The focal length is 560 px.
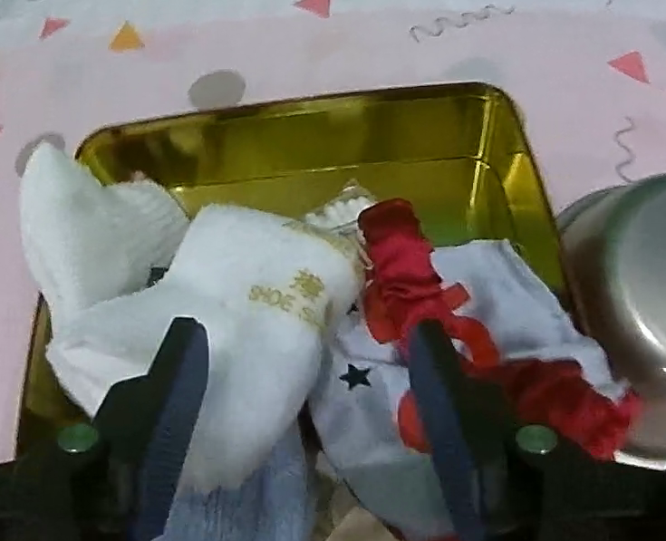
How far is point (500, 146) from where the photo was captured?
8.17 inches

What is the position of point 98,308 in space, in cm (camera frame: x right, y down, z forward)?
(-6.4, 1.2, 14.3)

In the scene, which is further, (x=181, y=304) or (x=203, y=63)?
(x=203, y=63)

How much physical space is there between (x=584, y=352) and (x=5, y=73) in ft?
1.194

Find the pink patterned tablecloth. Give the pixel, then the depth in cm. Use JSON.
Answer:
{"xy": [497, 10], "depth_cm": 29.2}

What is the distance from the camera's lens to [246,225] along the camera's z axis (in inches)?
6.20

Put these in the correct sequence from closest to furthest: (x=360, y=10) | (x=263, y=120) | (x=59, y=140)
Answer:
(x=263, y=120) < (x=59, y=140) < (x=360, y=10)

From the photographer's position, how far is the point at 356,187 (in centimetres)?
22.0

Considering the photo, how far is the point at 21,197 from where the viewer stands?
156 millimetres

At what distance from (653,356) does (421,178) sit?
0.125 m

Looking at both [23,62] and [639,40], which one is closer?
[639,40]

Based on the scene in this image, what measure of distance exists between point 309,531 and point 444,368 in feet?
0.256

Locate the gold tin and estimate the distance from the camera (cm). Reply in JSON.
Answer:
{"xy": [316, 137], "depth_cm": 22.4}

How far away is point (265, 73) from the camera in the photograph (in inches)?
11.13

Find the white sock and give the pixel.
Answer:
(207,318)

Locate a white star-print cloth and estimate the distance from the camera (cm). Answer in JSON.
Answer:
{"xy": [506, 309], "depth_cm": 16.6}

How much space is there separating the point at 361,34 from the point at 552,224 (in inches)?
6.91

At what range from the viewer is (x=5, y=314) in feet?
0.741

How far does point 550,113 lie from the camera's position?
254mm

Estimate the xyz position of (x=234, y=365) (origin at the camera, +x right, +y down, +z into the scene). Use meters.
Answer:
(-0.024, 0.024, 0.136)

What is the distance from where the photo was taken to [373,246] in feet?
0.569
